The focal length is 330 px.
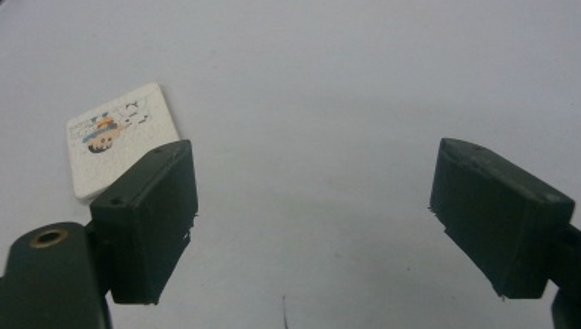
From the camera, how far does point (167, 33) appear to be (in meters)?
0.22

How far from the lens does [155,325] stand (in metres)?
0.13

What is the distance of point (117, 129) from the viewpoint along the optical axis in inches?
7.00

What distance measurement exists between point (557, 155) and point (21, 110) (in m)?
0.29

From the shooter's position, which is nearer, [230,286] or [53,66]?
[230,286]

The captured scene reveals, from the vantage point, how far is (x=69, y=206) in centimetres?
16.3

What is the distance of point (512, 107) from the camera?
160 mm

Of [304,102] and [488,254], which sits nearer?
[488,254]

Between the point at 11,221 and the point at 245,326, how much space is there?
0.435ft

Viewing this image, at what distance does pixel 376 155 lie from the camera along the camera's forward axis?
155 mm

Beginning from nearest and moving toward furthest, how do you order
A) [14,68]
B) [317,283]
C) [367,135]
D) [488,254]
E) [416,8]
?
[488,254] → [317,283] → [367,135] → [416,8] → [14,68]

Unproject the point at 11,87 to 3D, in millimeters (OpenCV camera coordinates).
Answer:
(-186, -51, 216)

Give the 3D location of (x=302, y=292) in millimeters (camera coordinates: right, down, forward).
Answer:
(5, 50, 129)

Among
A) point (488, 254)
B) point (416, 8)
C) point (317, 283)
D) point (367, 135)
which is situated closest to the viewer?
point (488, 254)

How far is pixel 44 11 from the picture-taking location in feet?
0.85

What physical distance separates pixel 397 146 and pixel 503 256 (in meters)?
0.09

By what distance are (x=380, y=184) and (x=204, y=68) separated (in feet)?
0.42

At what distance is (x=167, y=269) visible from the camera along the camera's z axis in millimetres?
79

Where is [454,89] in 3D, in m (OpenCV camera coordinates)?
(0.085, -0.039, 0.169)

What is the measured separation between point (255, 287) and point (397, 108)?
0.11 meters

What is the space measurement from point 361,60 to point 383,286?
0.406 ft

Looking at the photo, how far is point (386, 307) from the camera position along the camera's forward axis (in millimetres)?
122

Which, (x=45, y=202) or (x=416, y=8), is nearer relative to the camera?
(x=45, y=202)
